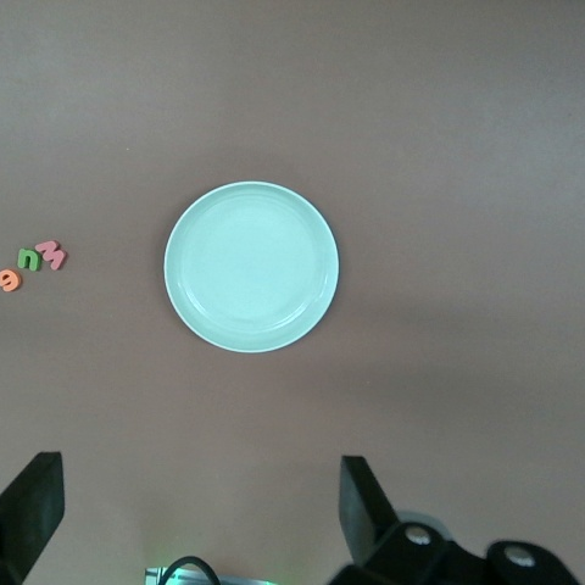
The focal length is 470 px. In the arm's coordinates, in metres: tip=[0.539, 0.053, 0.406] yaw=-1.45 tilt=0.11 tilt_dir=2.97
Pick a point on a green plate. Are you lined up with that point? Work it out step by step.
Green plate: pixel (251, 267)
Where the gripper would land: (235, 269)
Offset right in the image ≈ 0.019 m
Offset up in the image ≈ 0.002 m
Image right, in the arm's axes = (cos(yaw), sin(yaw)) = (cos(-1.45), sin(-1.45)) = (0.121, -0.993)
Image up, in the arm's axes = (-sin(yaw), cos(yaw)) = (0.993, 0.121)
Move = offset right × image right + offset up × image up = 0.019 × (0.121, -0.993) + 0.002 × (0.993, 0.121) = (0.004, -0.019) m
Goal = tip + move = (0.539, 0.053) + (0.004, -0.019) = (0.543, 0.034) m
Length of the move = √(0.004² + (-0.019)²) = 0.019 m
Lined up (within 0.02 m)? 0.019 < 0.02, so yes
